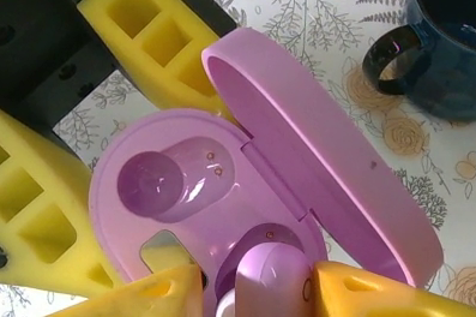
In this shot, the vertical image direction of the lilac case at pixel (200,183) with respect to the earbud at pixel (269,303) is up.
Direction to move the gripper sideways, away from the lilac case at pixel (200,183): right.
